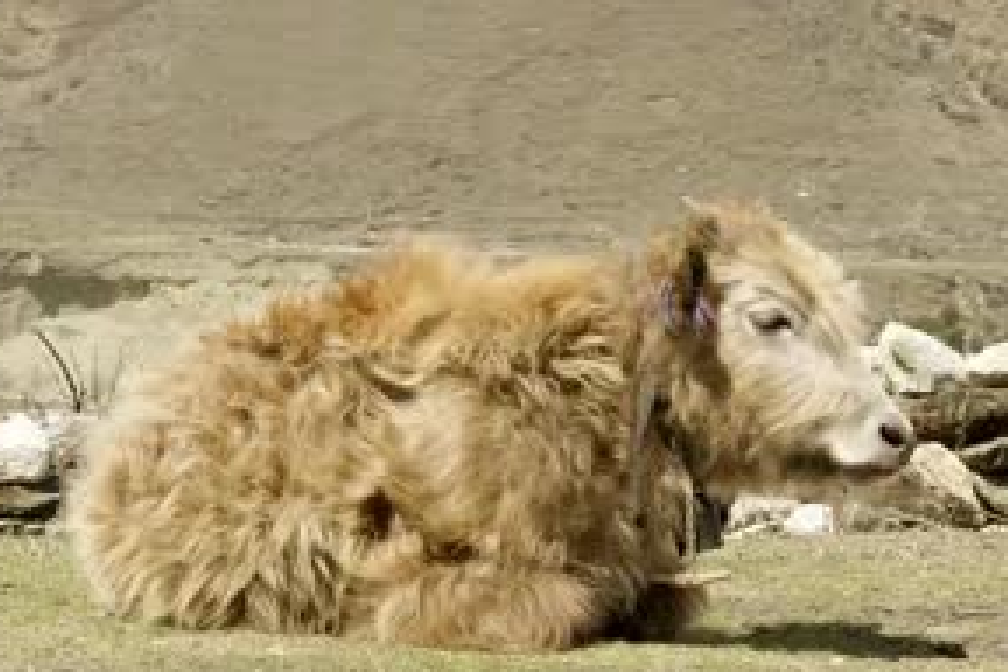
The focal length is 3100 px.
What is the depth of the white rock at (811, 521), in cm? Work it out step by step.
Opposite edges: (780, 521), (836, 521)
Actual size ≈ 30.7 cm
Size in the image = 836 - 780 = 56 px
Depth = focal length · actual size / size in the image = 3100 · 30.7 / 56 = 1699.5 cm
